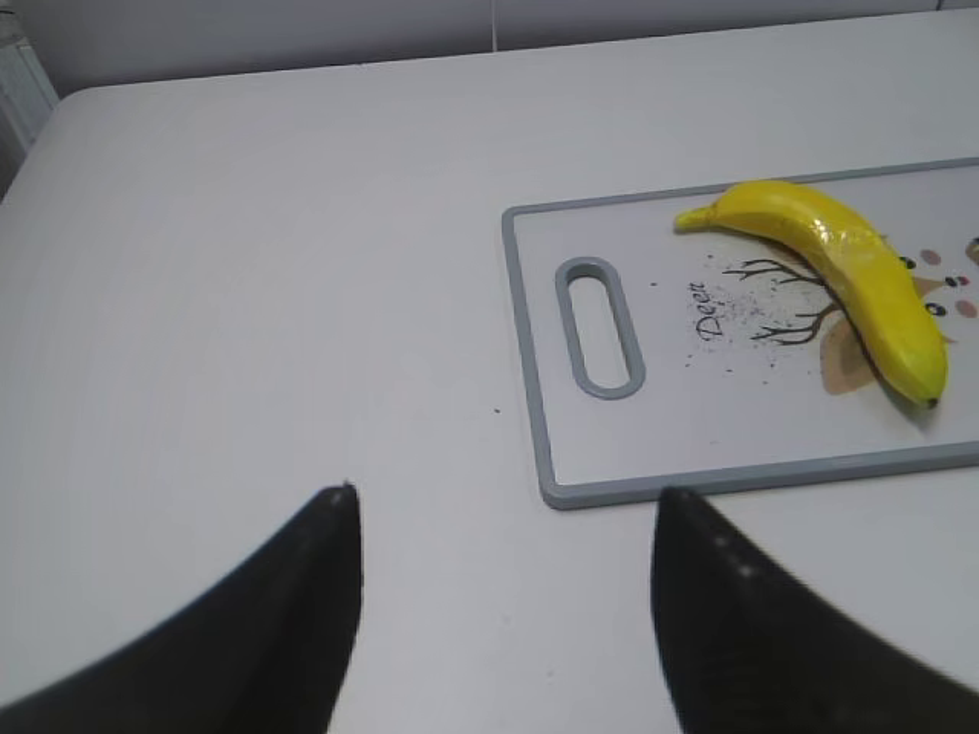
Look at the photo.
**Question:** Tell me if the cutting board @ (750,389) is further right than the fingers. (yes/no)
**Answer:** yes

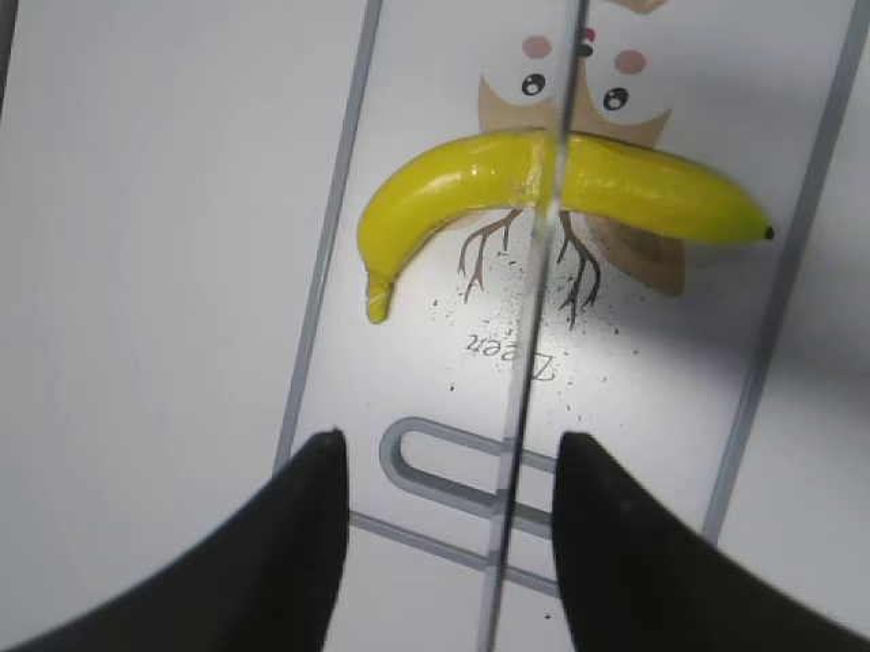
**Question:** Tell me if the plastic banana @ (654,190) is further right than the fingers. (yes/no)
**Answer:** yes

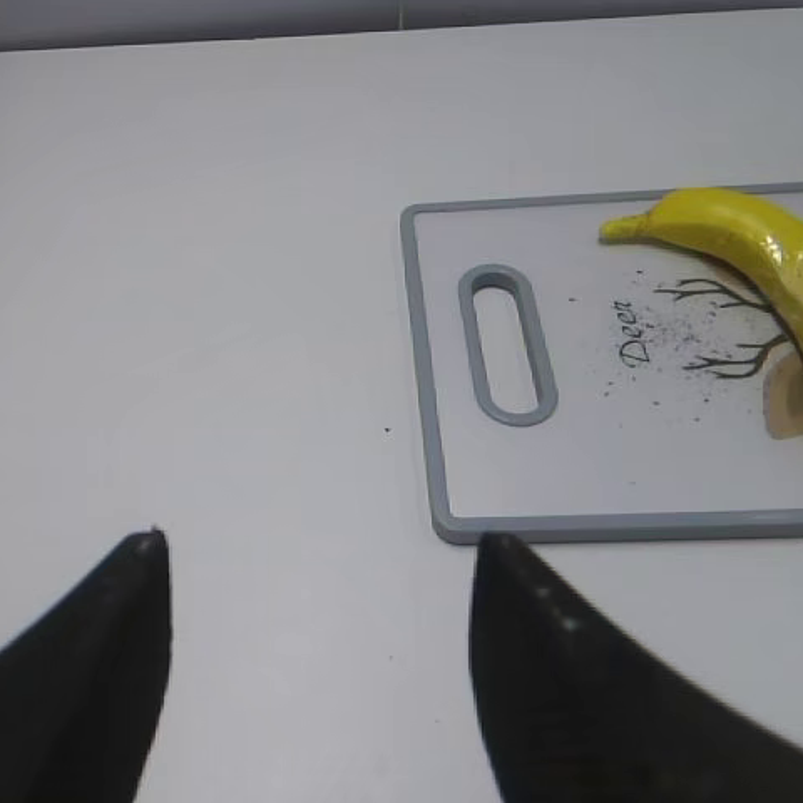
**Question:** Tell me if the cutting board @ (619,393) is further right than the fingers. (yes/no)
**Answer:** yes

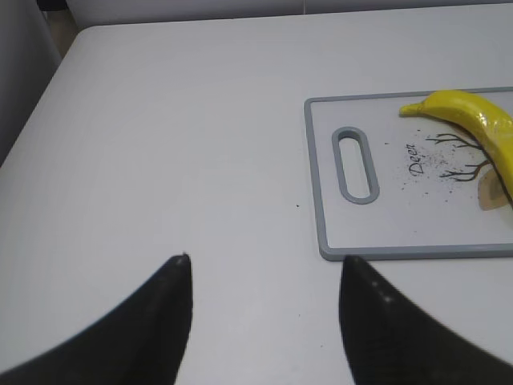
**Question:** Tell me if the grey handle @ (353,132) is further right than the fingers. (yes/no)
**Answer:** yes

